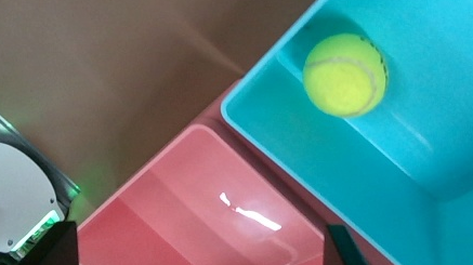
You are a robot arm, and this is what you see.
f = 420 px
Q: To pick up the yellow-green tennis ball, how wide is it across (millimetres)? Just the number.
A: 64
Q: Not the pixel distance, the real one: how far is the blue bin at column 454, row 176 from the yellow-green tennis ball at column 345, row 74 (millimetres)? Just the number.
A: 156
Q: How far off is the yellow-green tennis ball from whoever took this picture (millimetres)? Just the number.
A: 313
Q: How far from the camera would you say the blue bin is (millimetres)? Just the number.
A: 371
